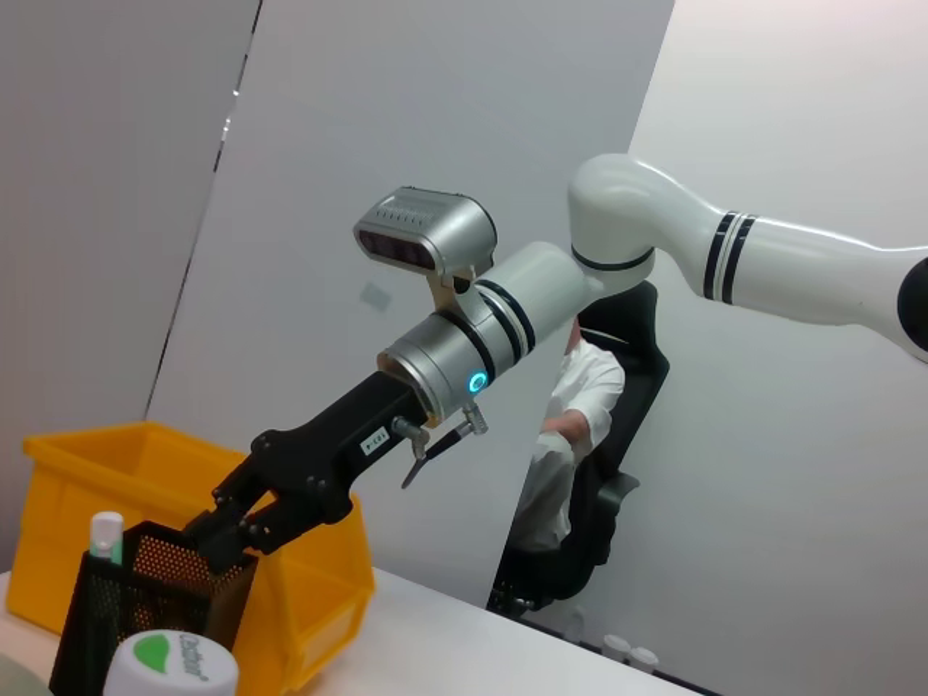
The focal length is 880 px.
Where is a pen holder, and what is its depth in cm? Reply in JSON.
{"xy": [163, 587], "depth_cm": 43.8}
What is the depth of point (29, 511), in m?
0.569
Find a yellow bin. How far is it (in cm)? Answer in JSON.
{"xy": [73, 482], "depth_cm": 55.6}
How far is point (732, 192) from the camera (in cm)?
241.4
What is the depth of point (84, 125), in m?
0.684
